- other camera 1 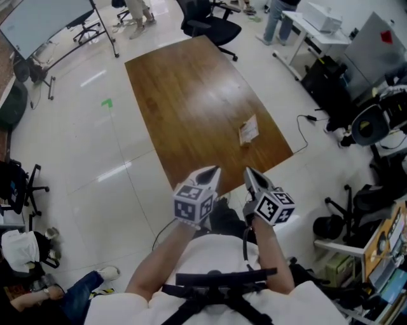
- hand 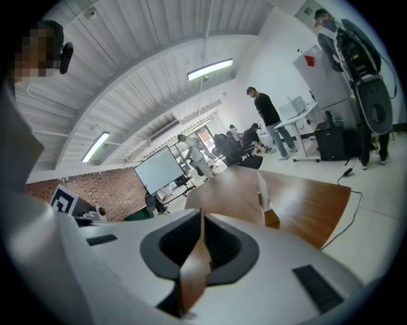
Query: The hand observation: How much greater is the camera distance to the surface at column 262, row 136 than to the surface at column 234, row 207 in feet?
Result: 8.9 ft
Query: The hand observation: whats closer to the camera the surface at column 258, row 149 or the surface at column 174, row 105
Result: the surface at column 174, row 105
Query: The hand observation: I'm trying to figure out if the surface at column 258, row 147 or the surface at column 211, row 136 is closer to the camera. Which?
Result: the surface at column 258, row 147
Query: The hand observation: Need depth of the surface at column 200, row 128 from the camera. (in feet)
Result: 16.1 ft
